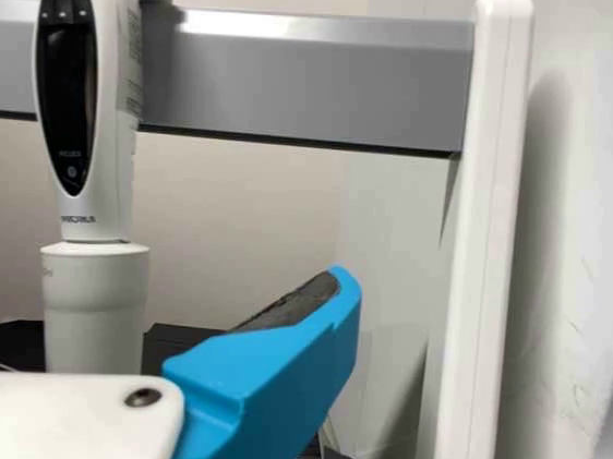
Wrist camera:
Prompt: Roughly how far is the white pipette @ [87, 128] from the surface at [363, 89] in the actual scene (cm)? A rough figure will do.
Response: 10

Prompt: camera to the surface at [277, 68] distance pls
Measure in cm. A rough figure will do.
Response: 18

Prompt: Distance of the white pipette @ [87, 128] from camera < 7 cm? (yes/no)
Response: No

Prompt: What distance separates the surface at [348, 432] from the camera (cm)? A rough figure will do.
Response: 40

